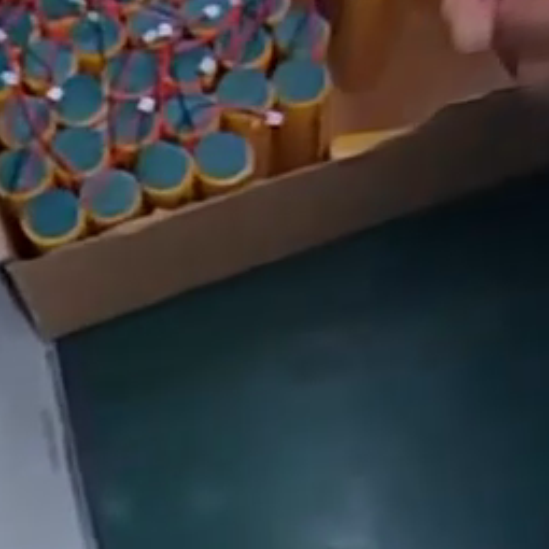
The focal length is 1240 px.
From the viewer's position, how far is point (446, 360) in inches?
19.44

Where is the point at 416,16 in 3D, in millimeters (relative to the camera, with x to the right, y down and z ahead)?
(67, -121, 577)

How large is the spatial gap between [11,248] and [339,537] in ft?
0.53

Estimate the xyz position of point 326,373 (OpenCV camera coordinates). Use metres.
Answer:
(0.020, 0.039, 0.493)

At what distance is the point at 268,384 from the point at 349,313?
45 mm

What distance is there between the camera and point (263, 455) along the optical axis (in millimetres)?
479

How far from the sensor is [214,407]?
1.599 ft

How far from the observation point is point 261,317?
0.50 metres

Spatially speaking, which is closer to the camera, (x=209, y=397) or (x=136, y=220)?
(x=136, y=220)

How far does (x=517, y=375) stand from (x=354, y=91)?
0.15 meters

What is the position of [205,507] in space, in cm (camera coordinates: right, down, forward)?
(-2.6, 8.7, 47.0)

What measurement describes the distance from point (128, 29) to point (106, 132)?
4.5 centimetres

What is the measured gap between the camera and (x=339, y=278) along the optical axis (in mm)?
510

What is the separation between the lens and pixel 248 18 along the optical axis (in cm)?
47.8

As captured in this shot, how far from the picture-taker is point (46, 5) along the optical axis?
47.7cm

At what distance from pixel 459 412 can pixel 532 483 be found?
0.126ft

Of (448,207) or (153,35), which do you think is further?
(448,207)

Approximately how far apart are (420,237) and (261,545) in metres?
0.14

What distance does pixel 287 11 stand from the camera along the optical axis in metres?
0.48

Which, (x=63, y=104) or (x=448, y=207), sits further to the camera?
(x=448, y=207)

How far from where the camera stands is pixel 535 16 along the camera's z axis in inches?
14.85
